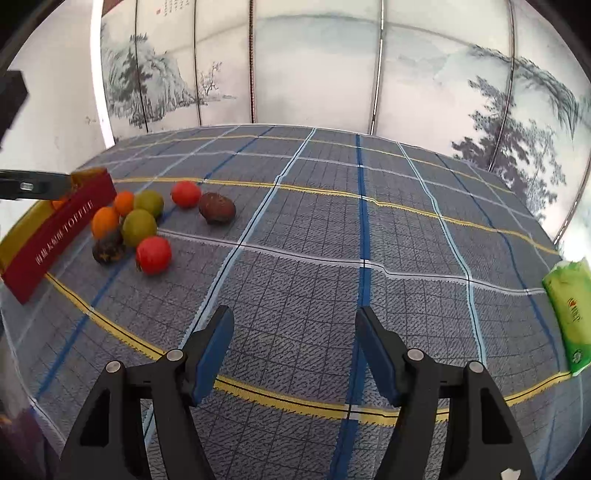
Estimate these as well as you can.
Depth to point 316,387, please.
Answer:
Roughly 109 millimetres.
camera distance: point 327,375 less than point 471,283? (Y/N)
Answer:
Y.
is point 473,237 closer than 96 millimetres to the camera
(Y/N)
Answer:
N.
For this photo, is point 186,355 or point 476,213 closer to the camera?
Answer:
Point 186,355.
Report the depth value at point 115,130.
Answer:
Roughly 1205 millimetres.
What's the spatial distance between point 476,213 and point 115,130?
Answer:
Roughly 2145 millimetres.
